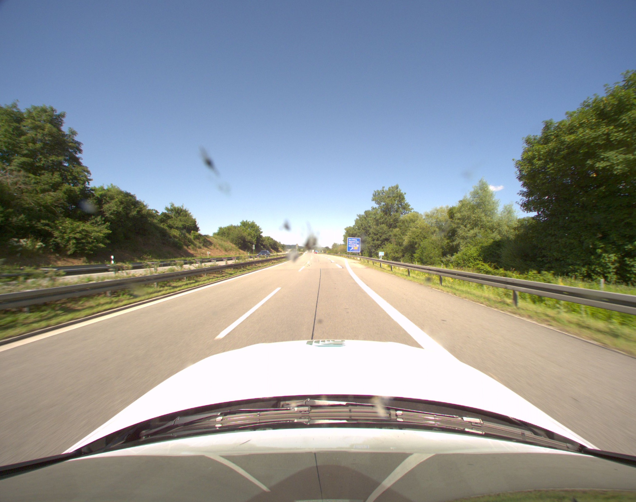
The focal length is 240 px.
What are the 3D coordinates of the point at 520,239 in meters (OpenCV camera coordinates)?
(17.84, -0.90, 21.39)

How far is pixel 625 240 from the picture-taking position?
1376cm

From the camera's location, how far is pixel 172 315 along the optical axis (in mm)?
6072

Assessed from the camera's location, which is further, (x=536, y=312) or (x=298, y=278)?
(x=298, y=278)

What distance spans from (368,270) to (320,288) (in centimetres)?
955

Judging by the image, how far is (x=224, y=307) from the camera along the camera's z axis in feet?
22.1

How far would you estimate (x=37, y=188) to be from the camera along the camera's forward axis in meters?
22.7

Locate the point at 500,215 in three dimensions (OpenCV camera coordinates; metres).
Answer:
(24.92, -4.76, 33.37)

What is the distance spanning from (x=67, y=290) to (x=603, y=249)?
25799 mm

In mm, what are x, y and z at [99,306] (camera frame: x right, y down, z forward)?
(-6017, 1509, 6411)

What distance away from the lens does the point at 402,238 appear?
6562cm

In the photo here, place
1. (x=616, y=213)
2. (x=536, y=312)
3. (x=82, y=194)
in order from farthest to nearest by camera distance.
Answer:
1. (x=82, y=194)
2. (x=616, y=213)
3. (x=536, y=312)

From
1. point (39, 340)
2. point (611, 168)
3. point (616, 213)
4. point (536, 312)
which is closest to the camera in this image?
point (39, 340)

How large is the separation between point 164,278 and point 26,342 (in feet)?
16.4

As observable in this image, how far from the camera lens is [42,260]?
20039 millimetres

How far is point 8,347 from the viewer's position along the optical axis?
416 cm

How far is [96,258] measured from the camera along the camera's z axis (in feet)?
81.4

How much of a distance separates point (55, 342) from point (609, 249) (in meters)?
24.3

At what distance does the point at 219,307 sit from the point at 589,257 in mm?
22208

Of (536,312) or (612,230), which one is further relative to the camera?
(612,230)

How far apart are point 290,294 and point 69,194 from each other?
30269 mm

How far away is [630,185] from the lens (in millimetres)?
13025

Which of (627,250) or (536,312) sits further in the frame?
(627,250)
